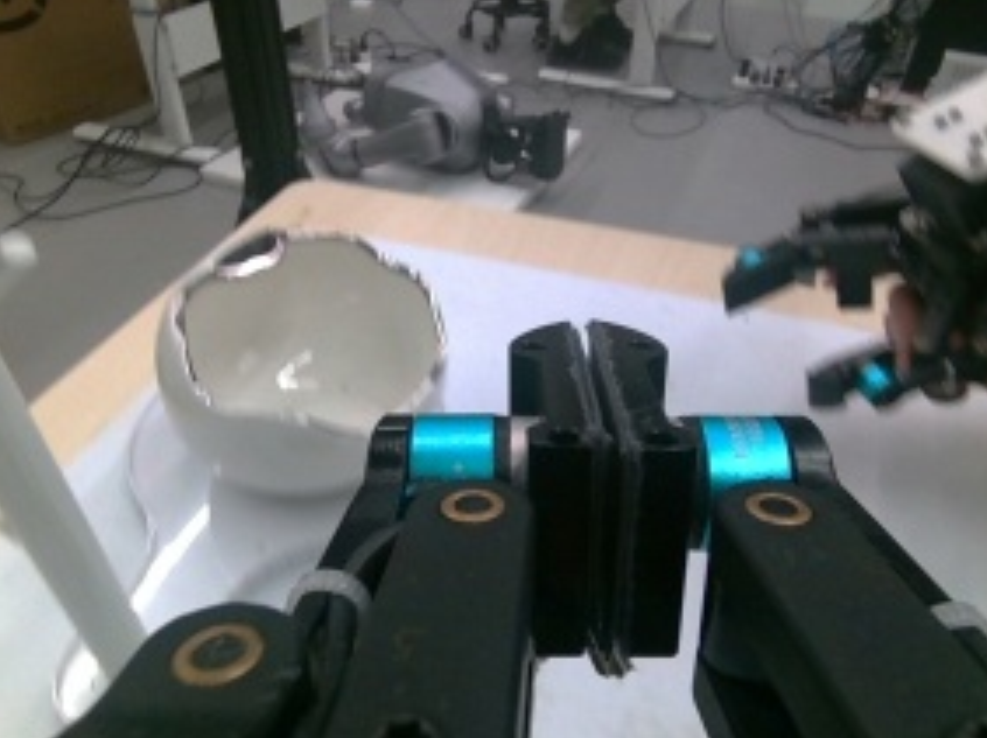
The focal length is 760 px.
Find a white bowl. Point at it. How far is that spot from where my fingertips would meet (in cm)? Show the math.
Where the fingertips would meet: at (579, 431), depth ~ 11.4 cm
White bowl: at (299, 351), depth ~ 41.4 cm
Forward = object depth - fingertip depth = 41.4 - 11.4 = 30.0 cm
Right of the fingertips ~ -12.7 cm
Down from the fingertips ~ -2.4 cm
Straight-line distance = sqrt(forward**2 + right**2 + down**2) = sqrt(30.0**2 + (-12.7)**2 + (-2.4)**2) = 32.7 cm
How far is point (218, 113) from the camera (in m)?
2.424
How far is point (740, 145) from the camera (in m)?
2.431
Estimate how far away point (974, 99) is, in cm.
29.6
